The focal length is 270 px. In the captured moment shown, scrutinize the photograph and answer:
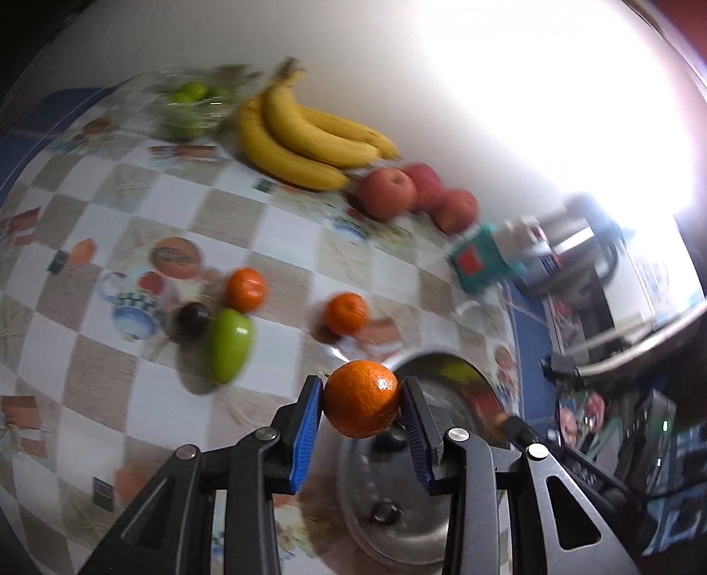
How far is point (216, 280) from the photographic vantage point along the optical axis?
214 mm

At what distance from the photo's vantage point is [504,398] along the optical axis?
0.352 metres

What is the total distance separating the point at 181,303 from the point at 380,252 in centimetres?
22.9

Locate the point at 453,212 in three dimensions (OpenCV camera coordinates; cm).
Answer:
(14.9, -15.6, 39.0)

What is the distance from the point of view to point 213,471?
6.2cm

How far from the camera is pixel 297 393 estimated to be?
8.53 inches

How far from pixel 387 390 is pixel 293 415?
0.136 ft

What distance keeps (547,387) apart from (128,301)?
0.667m

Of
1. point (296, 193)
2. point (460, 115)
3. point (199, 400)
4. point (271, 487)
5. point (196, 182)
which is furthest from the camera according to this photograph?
point (460, 115)

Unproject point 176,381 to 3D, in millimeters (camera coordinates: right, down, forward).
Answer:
(-139, 54, 170)

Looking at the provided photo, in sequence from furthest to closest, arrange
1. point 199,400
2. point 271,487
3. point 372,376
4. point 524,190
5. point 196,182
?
point 524,190 → point 196,182 → point 199,400 → point 372,376 → point 271,487

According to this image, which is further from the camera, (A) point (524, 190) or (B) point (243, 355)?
(A) point (524, 190)

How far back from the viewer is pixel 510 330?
423mm

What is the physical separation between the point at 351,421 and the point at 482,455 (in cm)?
5.7

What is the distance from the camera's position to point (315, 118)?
10.78 inches

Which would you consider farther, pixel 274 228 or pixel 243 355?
pixel 274 228

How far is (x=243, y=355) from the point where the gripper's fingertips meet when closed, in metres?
0.096

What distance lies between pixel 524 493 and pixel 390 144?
0.389 meters

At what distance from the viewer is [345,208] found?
12.83 inches

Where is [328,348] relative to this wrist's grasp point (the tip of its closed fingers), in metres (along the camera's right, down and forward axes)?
(-0.027, -0.001, 0.116)

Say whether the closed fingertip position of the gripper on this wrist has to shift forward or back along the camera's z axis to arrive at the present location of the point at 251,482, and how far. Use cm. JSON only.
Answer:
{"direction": "back", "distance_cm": 7.5}

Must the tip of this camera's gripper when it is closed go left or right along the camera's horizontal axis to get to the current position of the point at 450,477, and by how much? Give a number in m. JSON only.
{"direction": "right", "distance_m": 0.026}

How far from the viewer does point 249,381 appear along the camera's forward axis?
0.200 metres

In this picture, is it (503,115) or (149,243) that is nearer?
(149,243)

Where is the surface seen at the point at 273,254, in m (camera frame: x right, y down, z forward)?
(-0.083, -0.056, 0.251)

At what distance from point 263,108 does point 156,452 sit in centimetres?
36.2

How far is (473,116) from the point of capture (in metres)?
0.326
